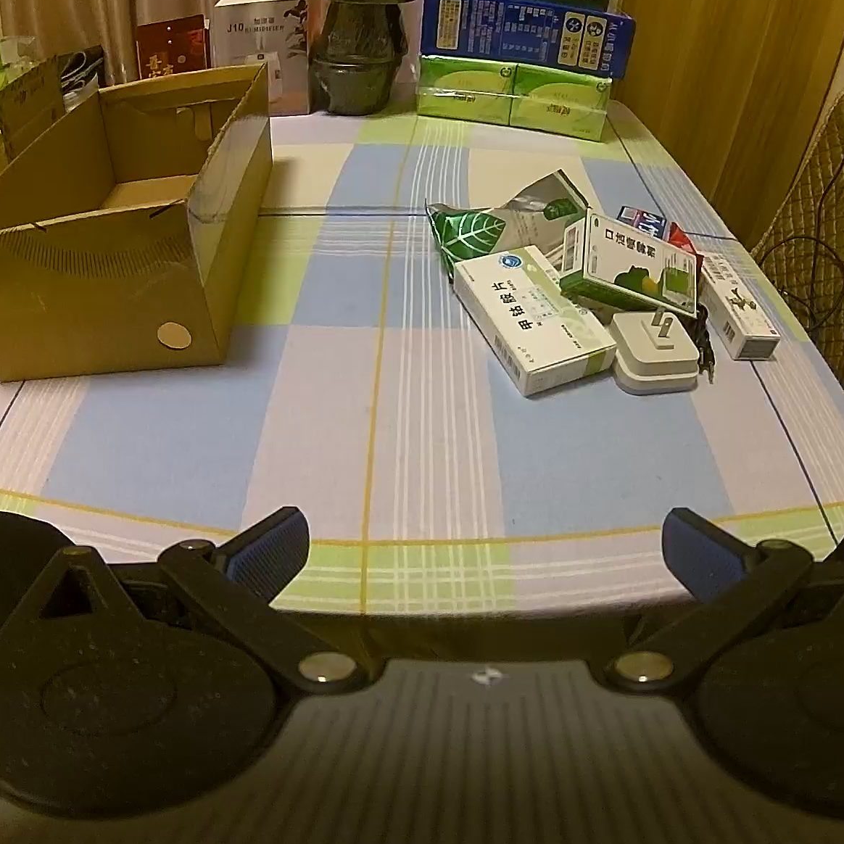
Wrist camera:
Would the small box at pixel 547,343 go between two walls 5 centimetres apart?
nope

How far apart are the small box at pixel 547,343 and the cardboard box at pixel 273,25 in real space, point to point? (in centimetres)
roughly 59.8 centimetres

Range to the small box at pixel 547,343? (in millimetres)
roughly 362 millimetres

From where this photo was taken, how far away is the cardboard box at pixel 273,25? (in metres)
roughly 0.572 metres

